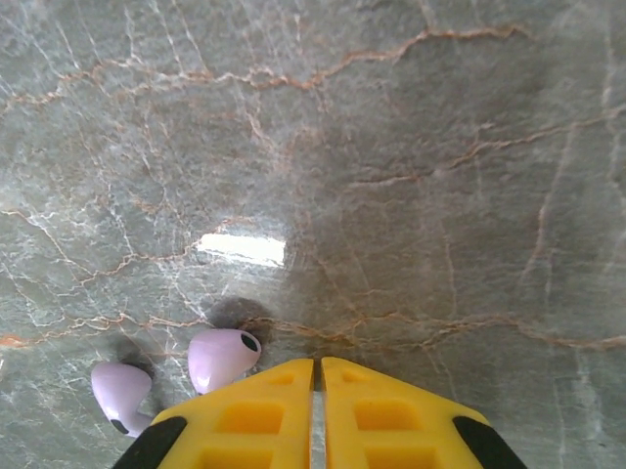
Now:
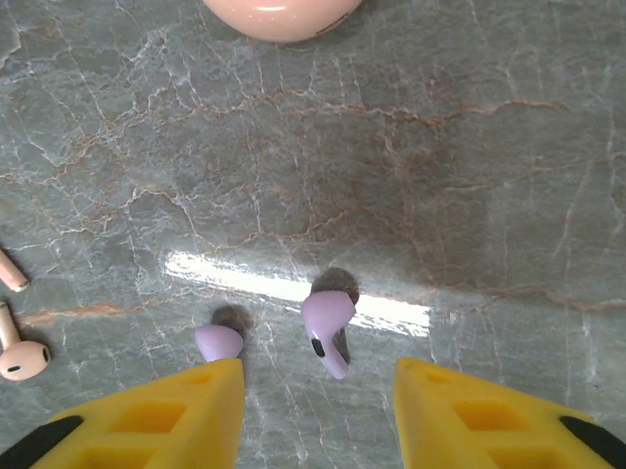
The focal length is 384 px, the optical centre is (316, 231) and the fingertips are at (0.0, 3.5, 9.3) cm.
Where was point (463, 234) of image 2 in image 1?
[385, 248]
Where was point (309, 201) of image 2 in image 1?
[177, 214]
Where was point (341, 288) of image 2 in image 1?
[243, 320]
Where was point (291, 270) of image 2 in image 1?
[181, 299]
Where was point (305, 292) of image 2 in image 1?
[205, 324]
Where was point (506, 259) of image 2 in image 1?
[453, 281]
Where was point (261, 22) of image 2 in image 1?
out of view
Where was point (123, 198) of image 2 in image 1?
out of view
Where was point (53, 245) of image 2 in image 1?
out of view
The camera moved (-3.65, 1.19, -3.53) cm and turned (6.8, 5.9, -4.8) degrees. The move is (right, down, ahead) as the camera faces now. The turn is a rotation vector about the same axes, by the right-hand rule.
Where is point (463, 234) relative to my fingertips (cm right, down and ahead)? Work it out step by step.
Same point in image 1: (385, 248)
Lens distortion: small
With the camera's turn undone = (385, 248) rotated by (-6.8, -5.9, 4.8) degrees = (342, 298)
Disparity in x = 342 − 463 = -121 px
Pixels from centre = 342 − 316 = 26 px
Depth = (focal length × move right − pixels from centre × move ahead) / disparity = (384 × (-3.65) − 26 × (-3.53)) / (-121) = (-1401.6 − (-91.78)) / (-121) = -1309.82 / (-121) = 10.8 cm
Right of the camera = (x − centre x) × depth / focal length = (463 − 316) × 10.8 / 384 = 4.1 cm
Down from the camera = (y − centre y) × depth / focal length = (234 − 231) × 10.8 / 384 = 0.1 cm
From the fingertips = (right, down, depth) − fingertips = (4.1, 0.1, 10.8) − (0.0, 3.5, 9.3) = (4.1, -3.4, 1.5) cm
Between the fingers? no
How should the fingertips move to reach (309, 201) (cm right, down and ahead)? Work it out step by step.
Same point in image 1: (177, 214)
Lens distortion: small
With the camera's turn undone = (177, 214) rotated by (-6.8, -5.9, 4.8) degrees = (130, 246)
Disparity in x = 130 − 309 = -179 px
Pixels from centre = 130 − 316 = -186 px
Depth = (focal length × move right − pixels from centre × move ahead) / disparity = (384 × (-3.65) − (-186) × (-3.53)) / (-179) = (-1401.6 − 656.58) / (-179) = -2058.18 / (-179) = 11.5 cm
Right of the camera = (x − centre x) × depth / focal length = (309 − 316) × 11.5 / 384 = -0.2 cm
Down from the camera = (y − centre y) × depth / focal length = (201 − 231) × 11.5 / 384 = -0.9 cm
From the fingertips = (right, down, depth) − fingertips = (-0.2, -0.9, 11.5) − (0.0, 3.5, 9.3) = (-0.2, -4.4, 2.2) cm
Between the fingers? no
